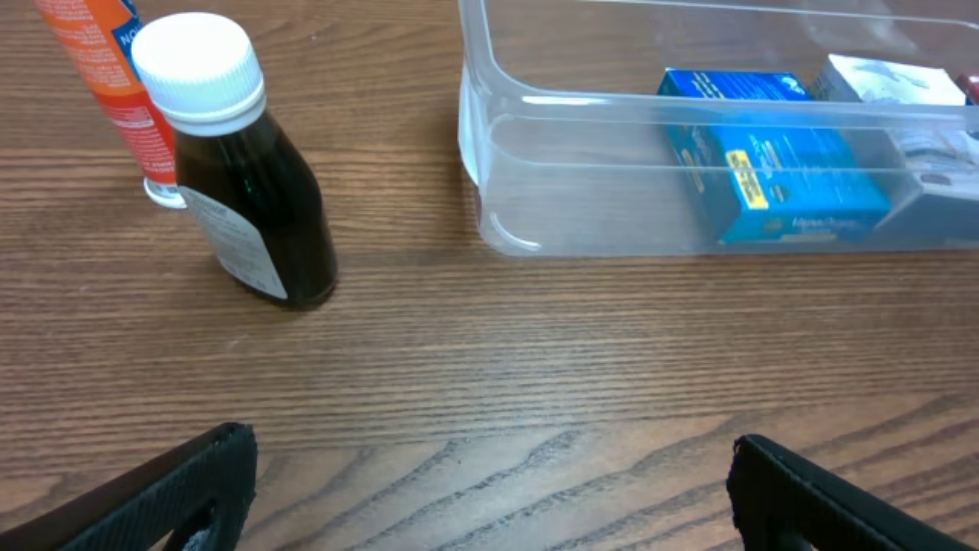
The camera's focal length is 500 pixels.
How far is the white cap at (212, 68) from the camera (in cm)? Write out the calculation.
Real size ~ 2.9 cm
Endpoints: (149, 94), (253, 52)
Size in the image = sqrt((253 - 149)**2 + (94 - 52)**2) = 112 px
Distance = focal length * real size / size in the image = 500 * 2.9 / 112 = 12.9 cm
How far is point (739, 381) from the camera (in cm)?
21.6
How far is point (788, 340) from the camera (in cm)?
23.1
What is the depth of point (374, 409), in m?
0.193
